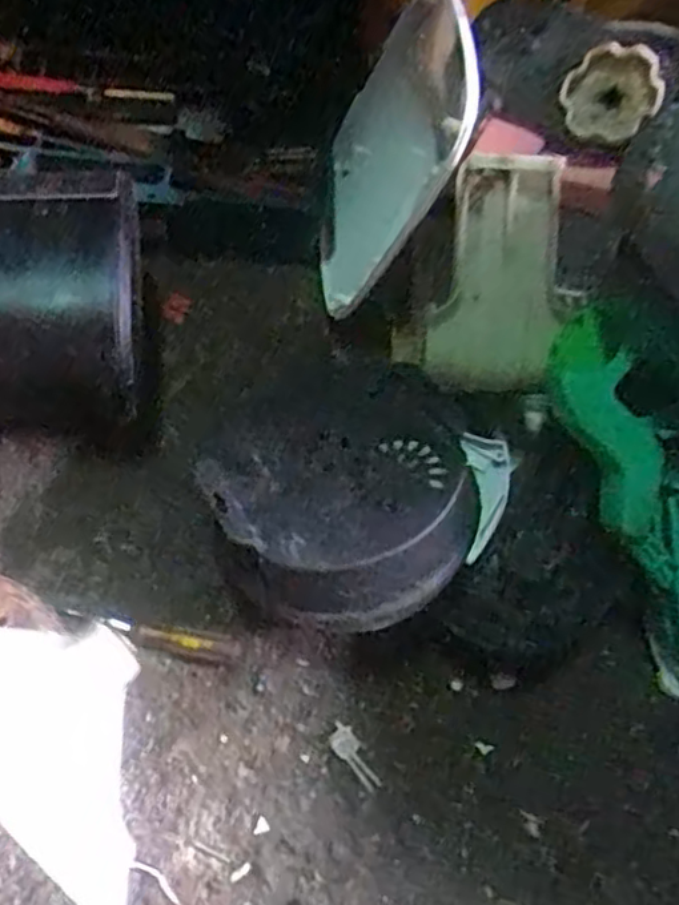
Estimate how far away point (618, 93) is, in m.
0.500
